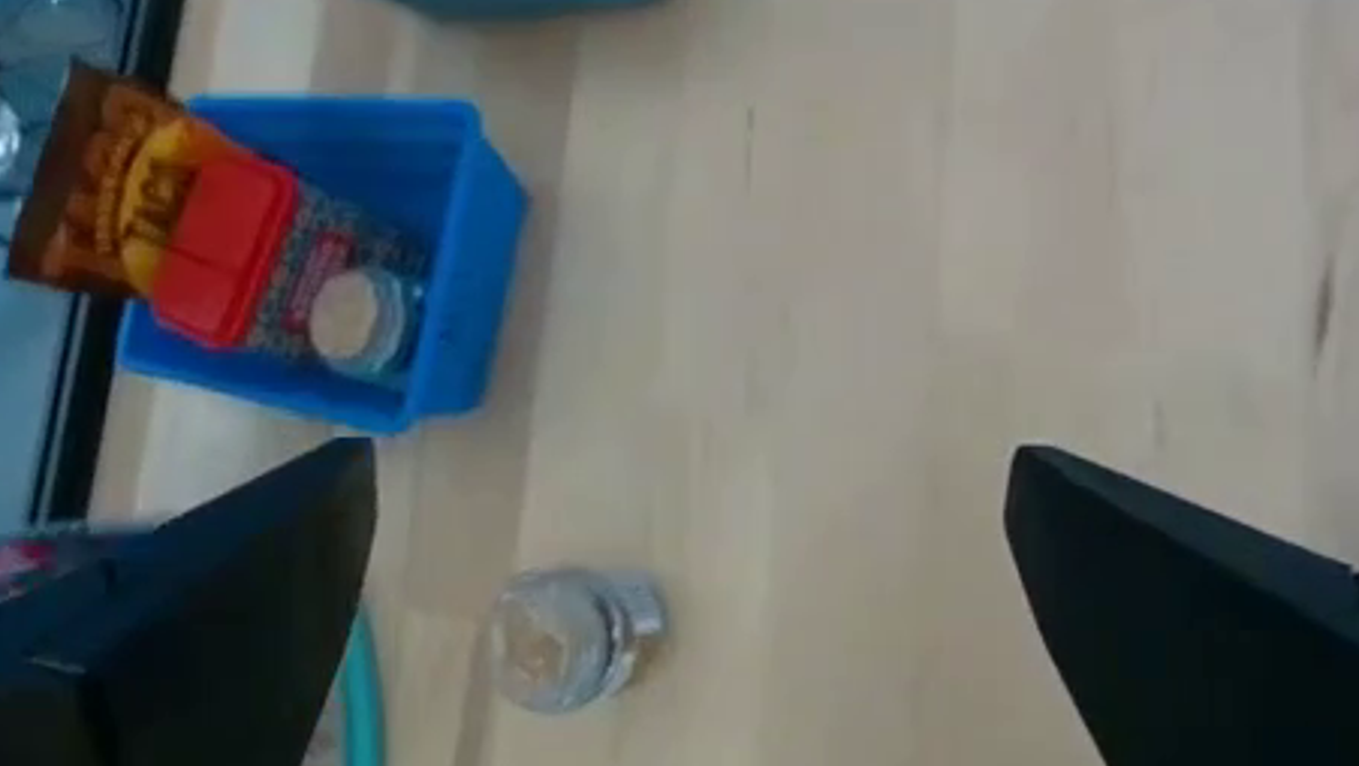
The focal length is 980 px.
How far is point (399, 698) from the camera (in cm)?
36.2
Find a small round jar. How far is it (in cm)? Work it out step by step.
Pixel: (574, 637)
Edges: (580, 568), (580, 707)
Span in the image = 707 - 568 = 139 px
Actual span ≈ 4.1 cm
Depth = focal length · actual span / span in the image = 980 · 4.1 / 139 = 28.9 cm
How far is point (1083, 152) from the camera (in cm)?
29.1
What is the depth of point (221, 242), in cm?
33.1
